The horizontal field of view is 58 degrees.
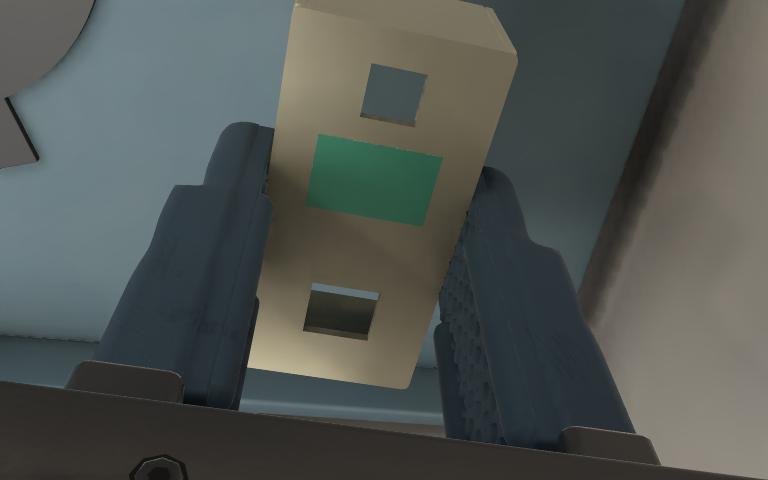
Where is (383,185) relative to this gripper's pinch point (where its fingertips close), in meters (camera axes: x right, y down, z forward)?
(0.005, -0.002, -0.019)

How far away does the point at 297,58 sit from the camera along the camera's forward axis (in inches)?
4.73

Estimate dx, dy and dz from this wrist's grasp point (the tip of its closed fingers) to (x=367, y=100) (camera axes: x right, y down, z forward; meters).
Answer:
(-0.001, -0.042, 0.100)

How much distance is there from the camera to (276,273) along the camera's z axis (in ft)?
0.478

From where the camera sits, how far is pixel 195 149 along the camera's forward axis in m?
0.262

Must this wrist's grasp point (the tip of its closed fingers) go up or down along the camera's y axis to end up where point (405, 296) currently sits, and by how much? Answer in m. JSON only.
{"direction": "down", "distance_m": 0.021}

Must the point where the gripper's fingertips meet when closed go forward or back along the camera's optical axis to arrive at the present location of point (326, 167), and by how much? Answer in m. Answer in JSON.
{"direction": "back", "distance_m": 0.021}

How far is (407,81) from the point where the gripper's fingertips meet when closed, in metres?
0.108

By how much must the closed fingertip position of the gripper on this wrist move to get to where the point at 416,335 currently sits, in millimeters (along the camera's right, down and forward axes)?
(13, 30, 3)

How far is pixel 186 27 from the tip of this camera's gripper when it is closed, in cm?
12.2

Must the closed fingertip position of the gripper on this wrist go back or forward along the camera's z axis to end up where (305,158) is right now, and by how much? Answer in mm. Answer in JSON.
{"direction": "back", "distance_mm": 22}

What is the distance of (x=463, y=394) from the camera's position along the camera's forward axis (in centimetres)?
11.9

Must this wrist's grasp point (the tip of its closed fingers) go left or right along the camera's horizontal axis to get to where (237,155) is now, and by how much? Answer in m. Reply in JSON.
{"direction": "left", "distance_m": 0.022}

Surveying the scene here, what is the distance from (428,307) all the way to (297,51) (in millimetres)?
63

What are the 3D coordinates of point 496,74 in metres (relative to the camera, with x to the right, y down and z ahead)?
(0.020, -0.029, 0.123)

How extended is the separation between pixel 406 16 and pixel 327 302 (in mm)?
84

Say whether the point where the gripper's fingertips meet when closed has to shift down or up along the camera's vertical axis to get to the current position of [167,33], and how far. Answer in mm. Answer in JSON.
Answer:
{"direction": "up", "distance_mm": 62}

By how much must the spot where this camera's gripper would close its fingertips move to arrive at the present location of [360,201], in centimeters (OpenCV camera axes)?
(0.1, 0.1, -1.7)

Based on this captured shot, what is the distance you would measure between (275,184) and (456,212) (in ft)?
0.119

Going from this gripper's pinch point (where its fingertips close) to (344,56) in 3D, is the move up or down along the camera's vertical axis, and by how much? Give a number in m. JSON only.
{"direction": "up", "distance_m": 0.023}
